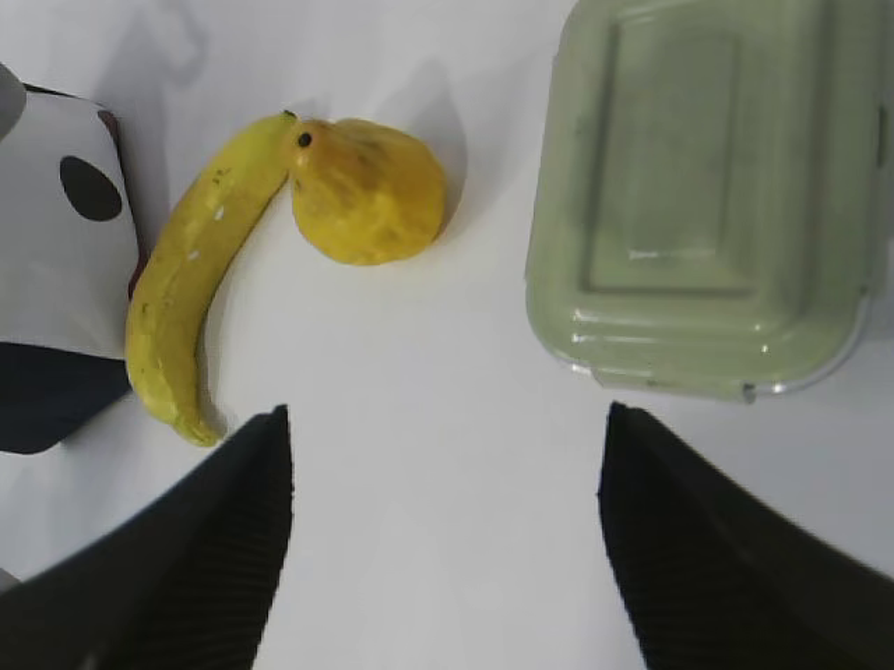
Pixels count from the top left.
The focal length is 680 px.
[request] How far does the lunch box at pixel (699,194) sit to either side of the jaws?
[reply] Right 8.1 cm
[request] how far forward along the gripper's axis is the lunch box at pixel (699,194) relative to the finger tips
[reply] About 10.6 cm
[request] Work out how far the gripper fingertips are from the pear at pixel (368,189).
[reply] About 19.4 cm
